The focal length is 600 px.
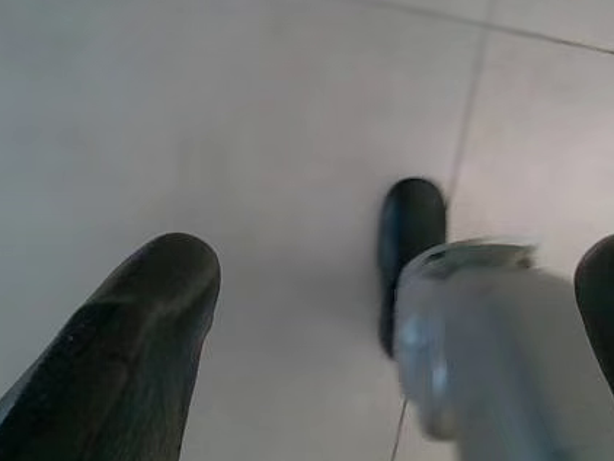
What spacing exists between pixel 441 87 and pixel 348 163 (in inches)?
4.74

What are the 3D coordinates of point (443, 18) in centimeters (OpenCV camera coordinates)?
(13.4, -21.0, 57.9)

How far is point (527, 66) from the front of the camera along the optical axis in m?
0.579

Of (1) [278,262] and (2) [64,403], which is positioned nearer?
(2) [64,403]

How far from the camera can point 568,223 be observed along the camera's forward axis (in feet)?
1.919

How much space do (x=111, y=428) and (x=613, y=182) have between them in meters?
0.621

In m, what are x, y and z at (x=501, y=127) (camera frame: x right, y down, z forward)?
(0.197, -0.105, 0.589)

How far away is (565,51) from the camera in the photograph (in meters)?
0.575

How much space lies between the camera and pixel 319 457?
633mm

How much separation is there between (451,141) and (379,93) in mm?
88

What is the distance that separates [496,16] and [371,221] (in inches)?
9.37

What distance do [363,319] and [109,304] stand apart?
54.5 centimetres

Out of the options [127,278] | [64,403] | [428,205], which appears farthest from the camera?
[428,205]

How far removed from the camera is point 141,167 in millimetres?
617

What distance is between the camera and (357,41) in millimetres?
587

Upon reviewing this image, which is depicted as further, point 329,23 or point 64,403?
point 329,23

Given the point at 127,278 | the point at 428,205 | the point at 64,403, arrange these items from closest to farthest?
the point at 64,403, the point at 127,278, the point at 428,205

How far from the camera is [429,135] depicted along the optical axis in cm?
59.5

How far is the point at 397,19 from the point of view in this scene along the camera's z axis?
58.1 cm

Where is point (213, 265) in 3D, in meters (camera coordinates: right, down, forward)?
(-0.016, 0.006, 0.103)

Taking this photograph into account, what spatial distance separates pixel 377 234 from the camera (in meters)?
0.598

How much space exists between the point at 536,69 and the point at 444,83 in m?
0.093

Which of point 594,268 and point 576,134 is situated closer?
point 594,268
